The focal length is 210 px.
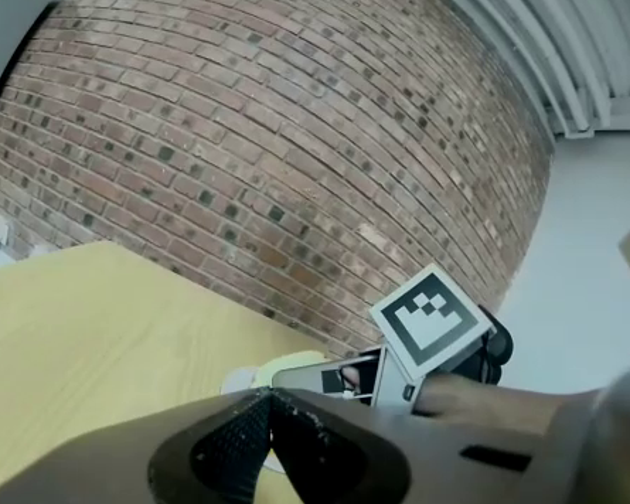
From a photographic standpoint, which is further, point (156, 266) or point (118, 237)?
point (118, 237)

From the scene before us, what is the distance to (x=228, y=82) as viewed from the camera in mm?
556

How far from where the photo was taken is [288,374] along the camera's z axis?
0.20 meters

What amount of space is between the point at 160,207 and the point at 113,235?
0.20 metres

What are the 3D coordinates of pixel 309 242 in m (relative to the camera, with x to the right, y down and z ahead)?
(-0.018, -0.031, 0.712)

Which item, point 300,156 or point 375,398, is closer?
point 375,398

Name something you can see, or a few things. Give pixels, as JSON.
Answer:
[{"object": "plate", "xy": [266, 374]}]

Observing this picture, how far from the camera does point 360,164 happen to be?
0.72 m

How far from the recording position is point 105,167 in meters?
0.47

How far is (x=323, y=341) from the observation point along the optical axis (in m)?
0.80

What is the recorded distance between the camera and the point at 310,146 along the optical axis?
2.176 ft

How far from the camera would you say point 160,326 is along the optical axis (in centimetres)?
25.0

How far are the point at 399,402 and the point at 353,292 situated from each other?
0.67 meters

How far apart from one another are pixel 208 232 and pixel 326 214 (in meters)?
0.38

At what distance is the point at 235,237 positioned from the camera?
63.7 cm

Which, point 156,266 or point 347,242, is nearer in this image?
point 156,266

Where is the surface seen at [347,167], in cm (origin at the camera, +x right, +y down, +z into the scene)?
(11.3, -28.1, 71.1)

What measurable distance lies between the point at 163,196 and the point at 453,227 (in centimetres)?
112.0
